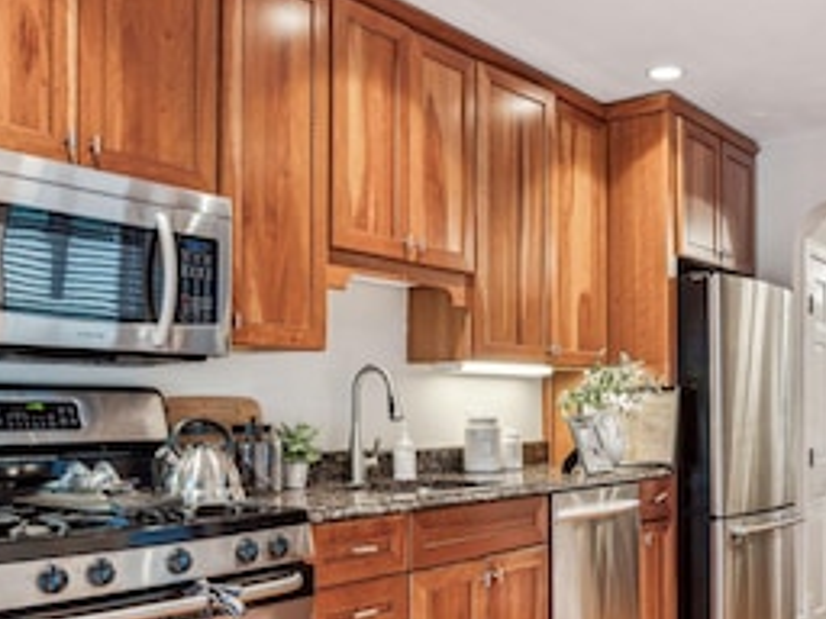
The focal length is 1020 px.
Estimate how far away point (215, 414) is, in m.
3.026
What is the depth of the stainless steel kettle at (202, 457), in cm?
264.8
